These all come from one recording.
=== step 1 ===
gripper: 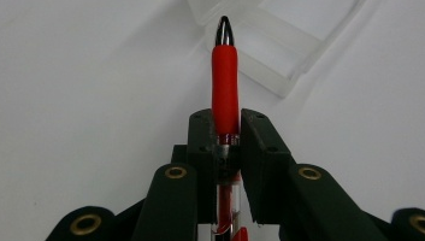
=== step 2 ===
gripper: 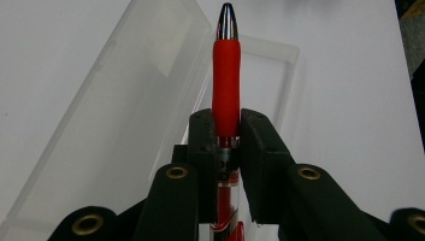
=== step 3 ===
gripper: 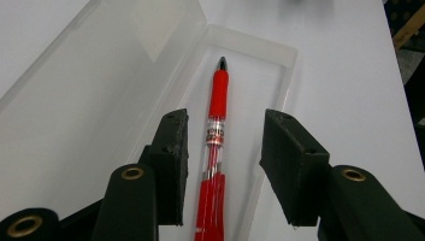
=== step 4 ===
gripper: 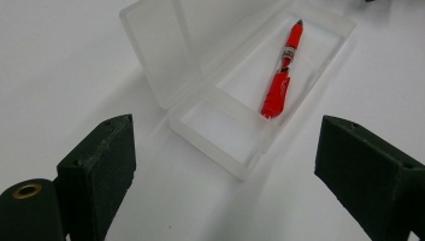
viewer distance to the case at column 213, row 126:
20.9 centimetres.
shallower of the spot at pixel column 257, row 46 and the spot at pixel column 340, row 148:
The spot at pixel column 340, row 148.
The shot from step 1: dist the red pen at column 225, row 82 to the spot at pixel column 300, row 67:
11.4 centimetres.
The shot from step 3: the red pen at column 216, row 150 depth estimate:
16.6 centimetres.
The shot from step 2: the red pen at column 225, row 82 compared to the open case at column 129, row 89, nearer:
The red pen.
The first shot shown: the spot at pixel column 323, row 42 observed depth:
20.2 centimetres.
